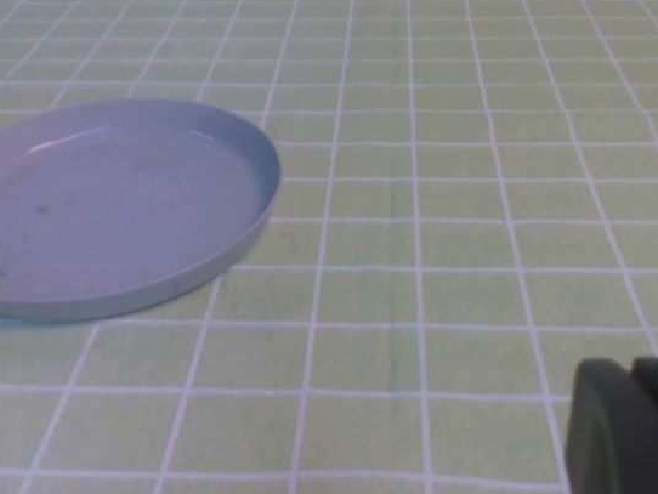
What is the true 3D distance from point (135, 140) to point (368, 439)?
approximately 27.7 cm
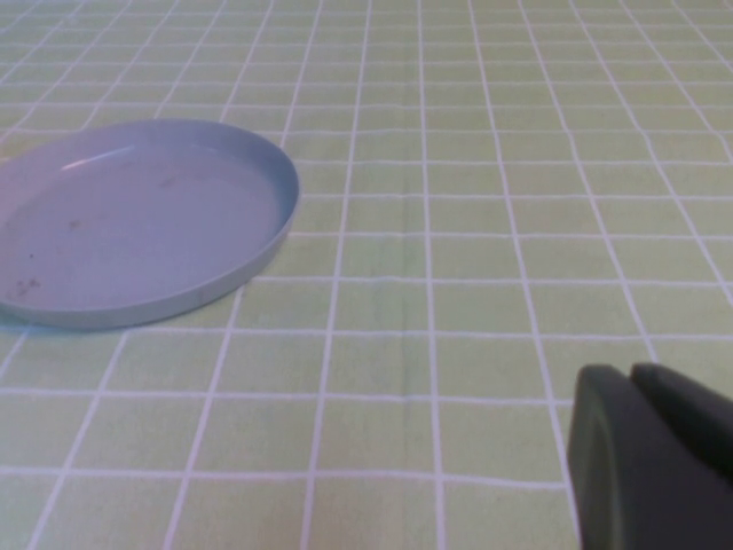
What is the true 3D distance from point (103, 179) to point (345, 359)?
approximately 22.8 cm
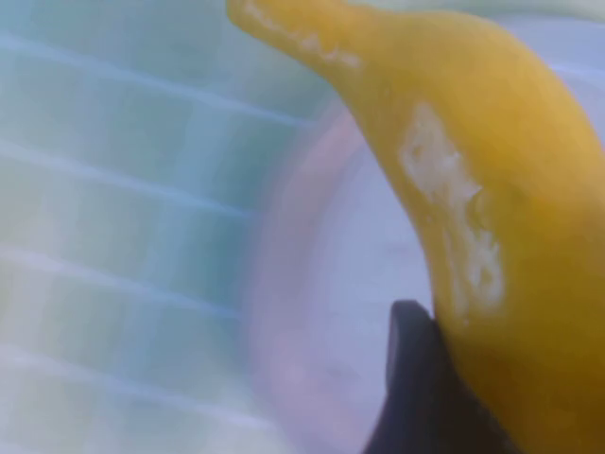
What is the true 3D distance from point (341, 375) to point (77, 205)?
approximately 13.6 cm
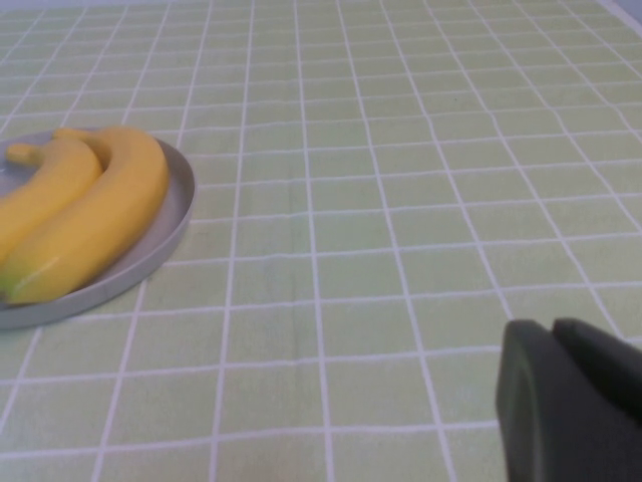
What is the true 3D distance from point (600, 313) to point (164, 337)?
approximately 23.2 cm
